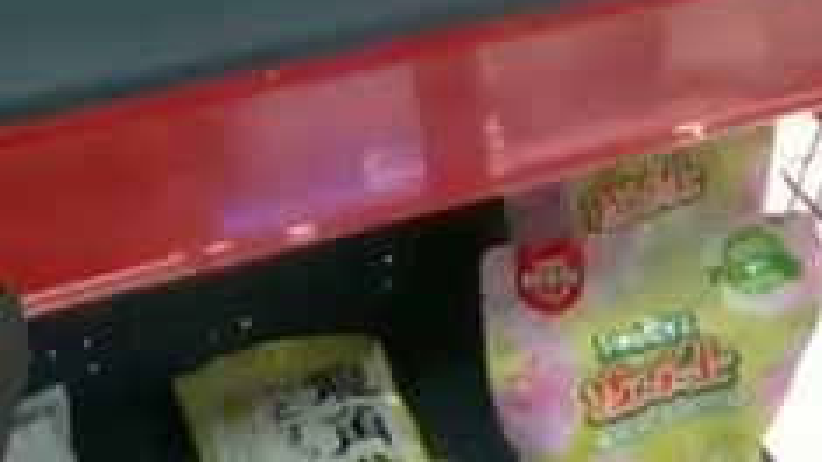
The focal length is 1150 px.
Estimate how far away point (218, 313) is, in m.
0.71
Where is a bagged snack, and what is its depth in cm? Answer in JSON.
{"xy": [295, 404], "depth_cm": 70.8}
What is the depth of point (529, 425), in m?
0.58
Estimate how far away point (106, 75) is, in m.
0.24
